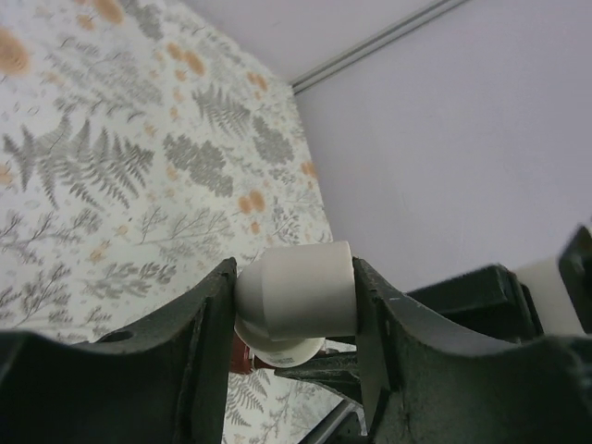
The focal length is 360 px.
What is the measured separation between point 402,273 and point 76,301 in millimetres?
660

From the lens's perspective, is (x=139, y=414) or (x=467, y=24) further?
(x=467, y=24)

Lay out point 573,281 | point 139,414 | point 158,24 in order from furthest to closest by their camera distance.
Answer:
point 158,24 → point 573,281 → point 139,414

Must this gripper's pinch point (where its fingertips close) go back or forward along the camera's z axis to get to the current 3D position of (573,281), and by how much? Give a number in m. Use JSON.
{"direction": "forward", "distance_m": 0.019}

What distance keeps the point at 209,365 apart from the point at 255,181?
20.83 inches

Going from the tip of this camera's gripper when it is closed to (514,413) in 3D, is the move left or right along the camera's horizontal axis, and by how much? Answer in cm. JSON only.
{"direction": "right", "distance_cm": 3.0}

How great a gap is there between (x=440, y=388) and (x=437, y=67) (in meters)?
0.867

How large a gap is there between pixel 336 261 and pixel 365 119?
2.617 feet

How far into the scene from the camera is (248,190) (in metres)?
0.592

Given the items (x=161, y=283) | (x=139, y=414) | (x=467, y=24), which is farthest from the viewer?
(x=467, y=24)

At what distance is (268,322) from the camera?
4.76 inches

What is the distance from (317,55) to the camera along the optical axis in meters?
0.846

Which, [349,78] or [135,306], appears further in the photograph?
[349,78]

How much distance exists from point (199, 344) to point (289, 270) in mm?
40

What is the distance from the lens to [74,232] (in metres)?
0.323

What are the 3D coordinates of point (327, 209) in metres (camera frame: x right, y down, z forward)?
(0.065, -0.033, 0.897)

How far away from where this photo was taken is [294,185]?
746 millimetres

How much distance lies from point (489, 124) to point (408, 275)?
0.360 m

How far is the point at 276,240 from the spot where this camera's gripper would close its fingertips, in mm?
469

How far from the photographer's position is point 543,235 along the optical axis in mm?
693

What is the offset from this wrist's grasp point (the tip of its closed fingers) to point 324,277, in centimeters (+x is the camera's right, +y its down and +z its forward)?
(1.0, -0.1, -2.8)

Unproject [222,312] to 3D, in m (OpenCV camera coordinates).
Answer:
(-0.026, 0.030, 0.120)

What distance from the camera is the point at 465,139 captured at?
764mm

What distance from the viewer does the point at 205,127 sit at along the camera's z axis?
543 mm

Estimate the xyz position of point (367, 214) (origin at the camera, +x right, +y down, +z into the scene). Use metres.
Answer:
(0.155, -0.021, 0.855)

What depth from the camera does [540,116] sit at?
0.702 meters
